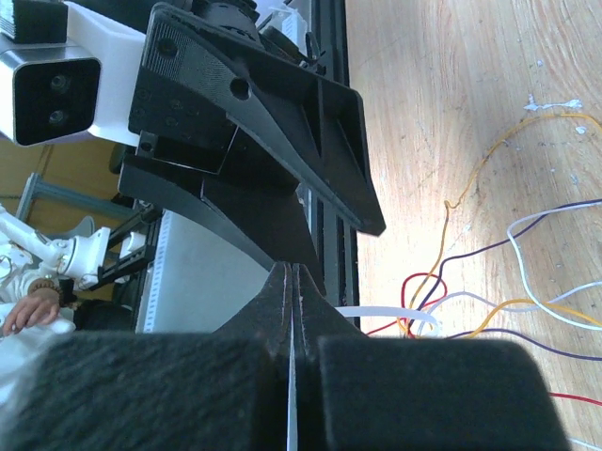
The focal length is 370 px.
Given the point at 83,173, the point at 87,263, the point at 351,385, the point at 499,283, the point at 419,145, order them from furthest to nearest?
1. the point at 83,173
2. the point at 87,263
3. the point at 419,145
4. the point at 499,283
5. the point at 351,385

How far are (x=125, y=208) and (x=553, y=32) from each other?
11.812ft

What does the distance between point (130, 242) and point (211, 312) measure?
0.441 metres

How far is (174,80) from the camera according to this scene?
15.4cm

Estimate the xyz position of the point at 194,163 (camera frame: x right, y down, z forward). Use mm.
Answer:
(-58, -34, 197)

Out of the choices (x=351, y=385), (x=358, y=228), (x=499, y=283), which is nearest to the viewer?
(x=351, y=385)

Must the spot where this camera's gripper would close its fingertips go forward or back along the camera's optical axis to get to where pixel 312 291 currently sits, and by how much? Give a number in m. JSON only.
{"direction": "back", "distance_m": 0.040}

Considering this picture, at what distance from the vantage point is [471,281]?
0.968 feet

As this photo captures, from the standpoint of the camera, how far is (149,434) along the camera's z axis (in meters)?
0.028

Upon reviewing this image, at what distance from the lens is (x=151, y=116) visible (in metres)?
0.174

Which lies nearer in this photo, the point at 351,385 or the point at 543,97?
the point at 351,385

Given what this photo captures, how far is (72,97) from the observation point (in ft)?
0.524

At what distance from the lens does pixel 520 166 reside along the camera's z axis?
0.963ft

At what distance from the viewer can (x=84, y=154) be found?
3239 millimetres

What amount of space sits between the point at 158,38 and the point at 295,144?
67 millimetres

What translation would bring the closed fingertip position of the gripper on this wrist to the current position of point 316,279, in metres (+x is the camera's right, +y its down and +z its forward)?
(0.012, 0.008, 0.034)

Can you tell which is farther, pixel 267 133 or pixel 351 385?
pixel 267 133

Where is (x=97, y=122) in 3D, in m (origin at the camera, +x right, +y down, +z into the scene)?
(-0.099, -0.050, 0.175)

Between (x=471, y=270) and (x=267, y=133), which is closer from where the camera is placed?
(x=267, y=133)

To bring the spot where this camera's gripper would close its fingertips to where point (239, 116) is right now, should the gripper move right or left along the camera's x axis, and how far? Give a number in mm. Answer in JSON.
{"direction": "left", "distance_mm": 20}

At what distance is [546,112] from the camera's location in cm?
29.1

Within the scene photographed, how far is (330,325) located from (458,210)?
0.273 meters

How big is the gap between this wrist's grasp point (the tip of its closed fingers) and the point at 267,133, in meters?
0.057

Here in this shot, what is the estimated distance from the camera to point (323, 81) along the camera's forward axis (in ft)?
0.571

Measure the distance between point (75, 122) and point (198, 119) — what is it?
5.4 centimetres

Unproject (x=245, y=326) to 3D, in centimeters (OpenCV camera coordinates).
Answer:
(-1.3, 2.2, 8.3)

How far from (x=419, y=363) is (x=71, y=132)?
186 millimetres
